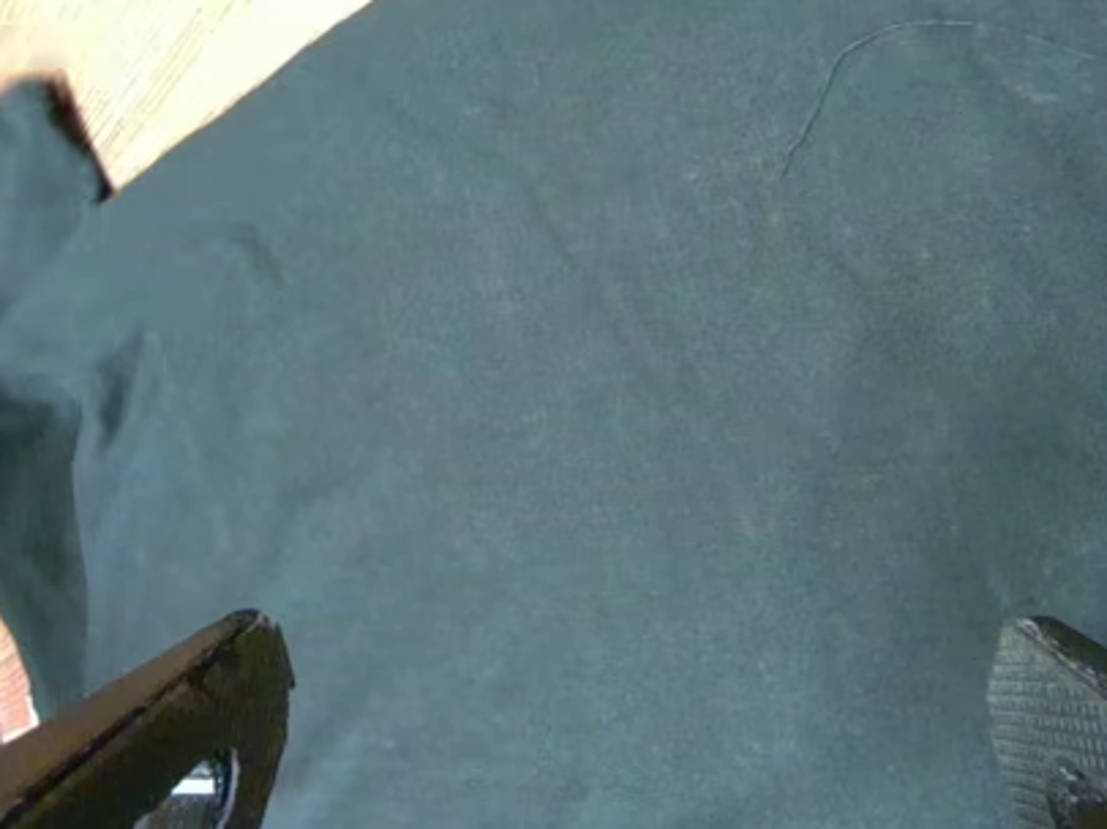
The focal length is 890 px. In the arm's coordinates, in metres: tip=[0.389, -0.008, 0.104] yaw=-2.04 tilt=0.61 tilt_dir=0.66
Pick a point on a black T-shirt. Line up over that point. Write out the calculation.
Black T-shirt: at (811, 317)
Where the gripper would land: (925, 424)
Offset right in the image ~ -0.027 m
Offset up in the image ~ 0.020 m
Image right, in the arm's axes = (cos(yaw), sin(yaw)) = (cos(-2.04), sin(-2.04)) = (-0.452, -0.892)
Image up, in the arm's axes = (-sin(yaw), cos(yaw)) = (0.892, -0.452)
Move = offset right * image right + offset up * image up = -0.027 * (-0.452, -0.892) + 0.020 * (0.892, -0.452) = (0.030, 0.015) m
Goal = tip + move = (0.389, -0.008) + (0.030, 0.015) = (0.419, 0.007) m
Distance to move = sqrt(0.030**2 + 0.015**2) = 0.034 m
Already lined up (within 0.02 m)? 0.034 >= 0.02, so no
